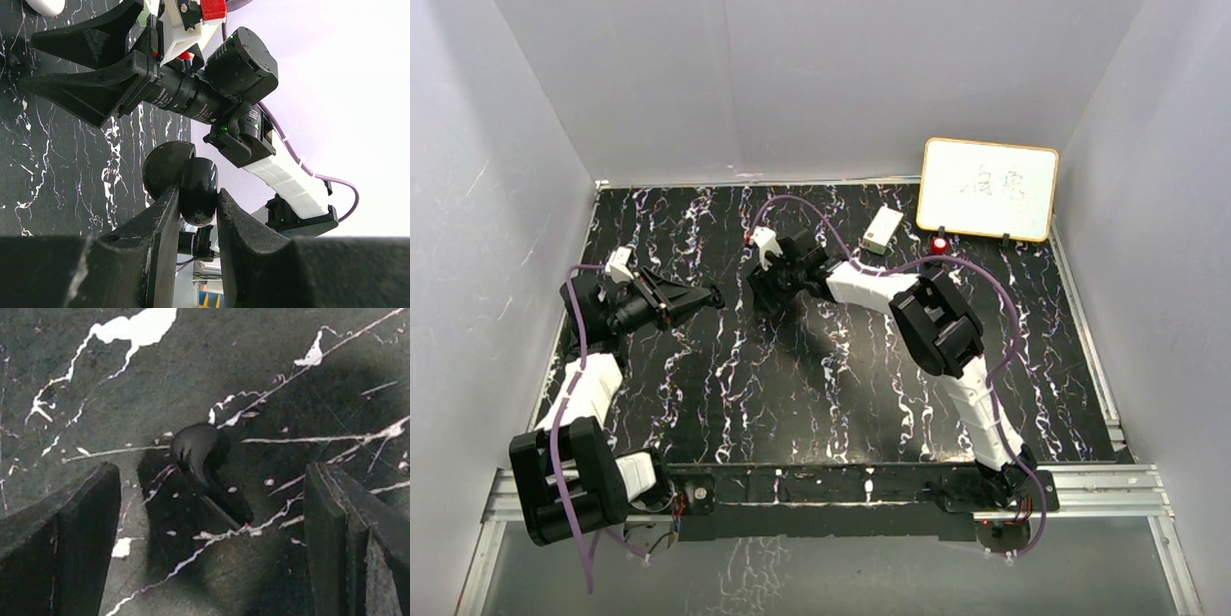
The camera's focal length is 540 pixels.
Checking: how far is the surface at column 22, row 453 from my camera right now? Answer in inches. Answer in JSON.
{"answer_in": 7.0}
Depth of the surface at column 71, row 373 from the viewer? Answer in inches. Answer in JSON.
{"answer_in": 6.8}
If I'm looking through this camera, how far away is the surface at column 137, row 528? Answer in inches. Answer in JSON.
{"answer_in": 6.7}
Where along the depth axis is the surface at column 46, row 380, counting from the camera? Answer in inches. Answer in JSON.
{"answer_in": 6.9}
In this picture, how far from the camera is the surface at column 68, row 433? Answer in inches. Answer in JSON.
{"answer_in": 6.8}
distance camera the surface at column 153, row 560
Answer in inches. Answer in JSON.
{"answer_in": 6.7}
